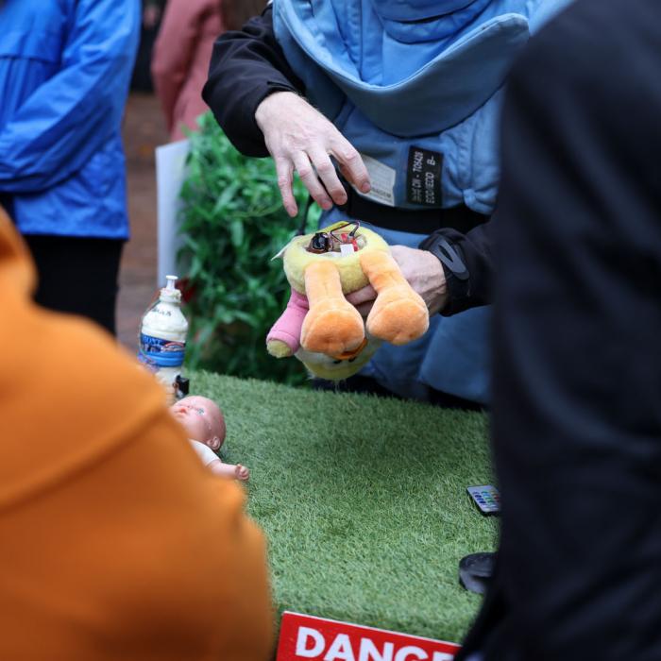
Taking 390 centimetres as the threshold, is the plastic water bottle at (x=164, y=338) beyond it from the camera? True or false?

False

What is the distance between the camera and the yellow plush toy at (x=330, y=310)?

182 centimetres

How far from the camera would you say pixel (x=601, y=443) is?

119 centimetres

